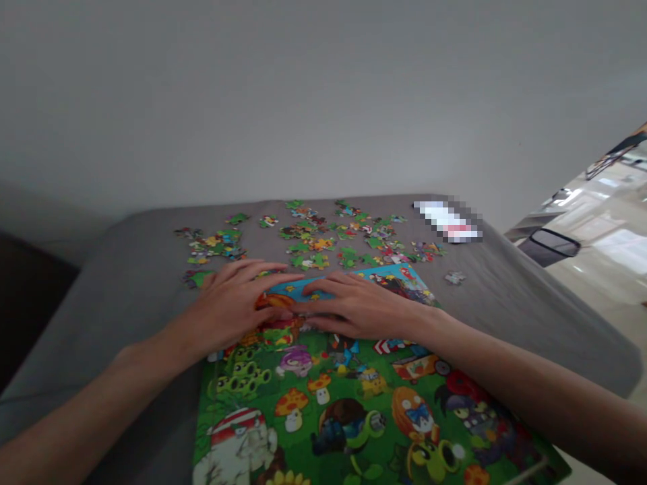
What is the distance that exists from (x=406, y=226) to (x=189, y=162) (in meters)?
1.087

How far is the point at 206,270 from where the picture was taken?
0.322 m

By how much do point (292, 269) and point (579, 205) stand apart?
5630 mm

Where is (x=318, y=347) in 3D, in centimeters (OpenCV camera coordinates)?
(-0.6, 15.9, 24.7)

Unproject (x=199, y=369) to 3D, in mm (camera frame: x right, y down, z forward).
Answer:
(-122, 167, 227)

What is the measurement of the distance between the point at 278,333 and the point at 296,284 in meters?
0.086

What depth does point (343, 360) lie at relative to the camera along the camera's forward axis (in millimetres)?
236

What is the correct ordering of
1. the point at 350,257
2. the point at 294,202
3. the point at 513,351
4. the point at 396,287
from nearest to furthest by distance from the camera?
the point at 513,351, the point at 396,287, the point at 350,257, the point at 294,202

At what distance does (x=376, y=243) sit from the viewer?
0.381 metres

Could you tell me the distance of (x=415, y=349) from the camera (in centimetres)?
24.5

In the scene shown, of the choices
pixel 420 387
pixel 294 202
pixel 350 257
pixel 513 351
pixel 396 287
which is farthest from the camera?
pixel 294 202

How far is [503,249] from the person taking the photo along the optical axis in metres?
0.378

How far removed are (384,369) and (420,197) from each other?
49.4 centimetres

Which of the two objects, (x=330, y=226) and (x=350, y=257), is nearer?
(x=350, y=257)

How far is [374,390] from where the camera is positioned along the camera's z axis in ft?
0.697

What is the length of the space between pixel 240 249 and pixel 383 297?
237 millimetres

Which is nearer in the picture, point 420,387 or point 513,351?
point 513,351

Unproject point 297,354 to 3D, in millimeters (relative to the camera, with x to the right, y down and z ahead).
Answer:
(-28, 163, 240)

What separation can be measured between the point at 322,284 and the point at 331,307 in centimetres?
3.9

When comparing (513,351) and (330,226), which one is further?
(330,226)

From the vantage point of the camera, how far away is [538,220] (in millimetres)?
1031

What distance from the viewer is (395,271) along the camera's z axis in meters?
0.339

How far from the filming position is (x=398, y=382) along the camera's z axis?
0.219 meters
